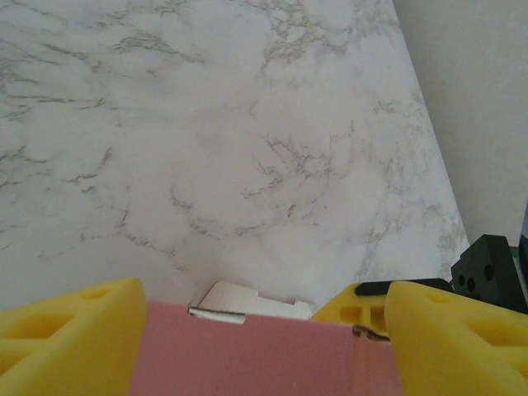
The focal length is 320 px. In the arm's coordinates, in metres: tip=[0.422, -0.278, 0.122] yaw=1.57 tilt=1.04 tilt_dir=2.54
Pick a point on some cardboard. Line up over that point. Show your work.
Cardboard: pixel (319, 352)
Spot straight below the gripper: (126, 291)
Offset right in the picture ≈ 0.013 m
Offset up in the picture ≈ -0.016 m
Picture right, in the arm's axes = (cos(yaw), sin(yaw)) = (cos(1.57), sin(1.57)) = (0.001, 1.000)
Picture up, in the arm's axes = (-sin(yaw), cos(yaw)) = (-1.000, 0.001)
Move = offset right * picture right + offset up * picture up = 0.013 * (0.001, 1.000) + (-0.016) * (-1.000, 0.001) = (0.016, 0.013) m
New position = tip + move = (0.422, -0.278) + (0.016, 0.013) = (0.438, -0.265) m
Distance to move = sqrt(0.016^2 + 0.013^2) = 0.021 m
Lined up to begin with (within 0.02 m)? 0.021 >= 0.02, so no
